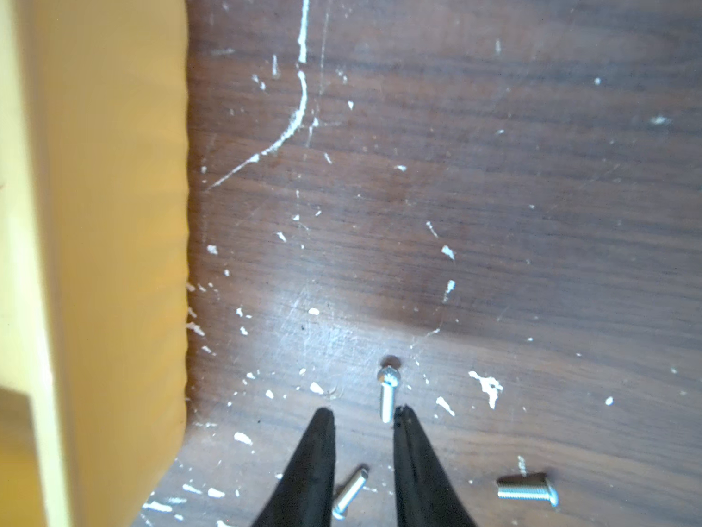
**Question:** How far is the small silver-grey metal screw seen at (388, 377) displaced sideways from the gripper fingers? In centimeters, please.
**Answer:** Right: 1.2 cm

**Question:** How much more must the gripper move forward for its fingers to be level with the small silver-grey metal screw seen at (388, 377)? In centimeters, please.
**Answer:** 3.4 cm

